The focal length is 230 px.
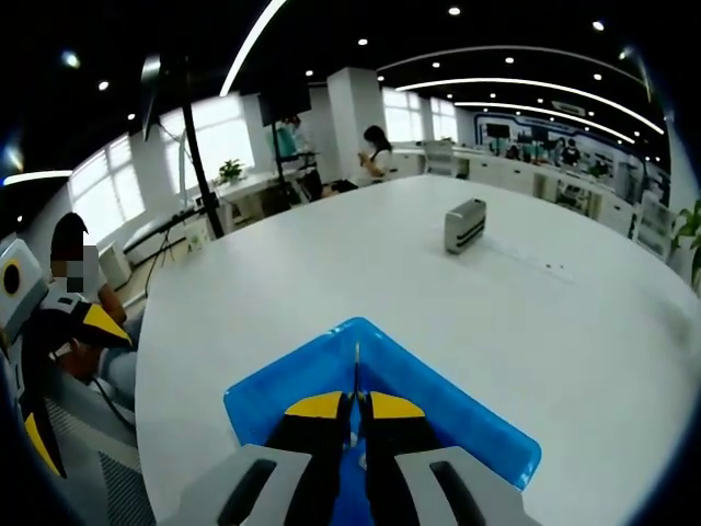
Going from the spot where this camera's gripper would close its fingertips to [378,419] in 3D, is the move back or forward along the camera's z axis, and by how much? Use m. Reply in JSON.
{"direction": "back", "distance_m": 0.050}

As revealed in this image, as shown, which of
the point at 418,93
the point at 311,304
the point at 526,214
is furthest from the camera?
the point at 418,93

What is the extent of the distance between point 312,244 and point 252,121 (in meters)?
4.331

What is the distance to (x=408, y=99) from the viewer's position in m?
4.290

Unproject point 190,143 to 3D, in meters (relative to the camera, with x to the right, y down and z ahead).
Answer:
(-0.545, -0.461, 0.525)

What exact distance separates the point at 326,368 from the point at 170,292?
402 millimetres

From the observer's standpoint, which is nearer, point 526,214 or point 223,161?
point 526,214

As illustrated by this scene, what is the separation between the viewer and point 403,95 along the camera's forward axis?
4.200 metres

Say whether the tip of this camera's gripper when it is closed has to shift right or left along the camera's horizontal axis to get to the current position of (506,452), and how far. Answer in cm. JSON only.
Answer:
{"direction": "right", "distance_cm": 8.4}

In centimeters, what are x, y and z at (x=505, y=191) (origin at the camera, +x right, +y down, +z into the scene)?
(58.3, -34.5, 70.1)

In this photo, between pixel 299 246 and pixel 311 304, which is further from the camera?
pixel 299 246

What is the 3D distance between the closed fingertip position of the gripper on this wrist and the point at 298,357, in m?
0.053

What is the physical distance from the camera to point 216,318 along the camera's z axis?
28.1 centimetres

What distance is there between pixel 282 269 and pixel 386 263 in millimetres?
169

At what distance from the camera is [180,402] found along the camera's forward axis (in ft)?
0.547

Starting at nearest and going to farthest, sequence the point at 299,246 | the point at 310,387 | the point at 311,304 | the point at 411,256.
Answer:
the point at 310,387 → the point at 311,304 → the point at 411,256 → the point at 299,246

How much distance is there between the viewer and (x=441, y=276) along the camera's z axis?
300 millimetres

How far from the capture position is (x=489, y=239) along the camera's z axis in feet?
1.243

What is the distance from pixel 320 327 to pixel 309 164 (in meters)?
2.233

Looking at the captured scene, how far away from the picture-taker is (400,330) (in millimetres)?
232

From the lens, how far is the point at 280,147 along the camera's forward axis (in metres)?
1.536

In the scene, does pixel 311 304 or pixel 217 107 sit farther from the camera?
pixel 217 107

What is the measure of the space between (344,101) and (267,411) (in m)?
4.301

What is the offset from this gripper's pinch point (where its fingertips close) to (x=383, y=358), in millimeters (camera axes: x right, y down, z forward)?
(18, -5, 36)

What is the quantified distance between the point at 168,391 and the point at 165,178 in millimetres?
4297

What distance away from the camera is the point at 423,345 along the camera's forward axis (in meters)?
0.211

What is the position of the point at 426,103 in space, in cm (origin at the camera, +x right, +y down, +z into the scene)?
(194.6, -471.9, 459.5)
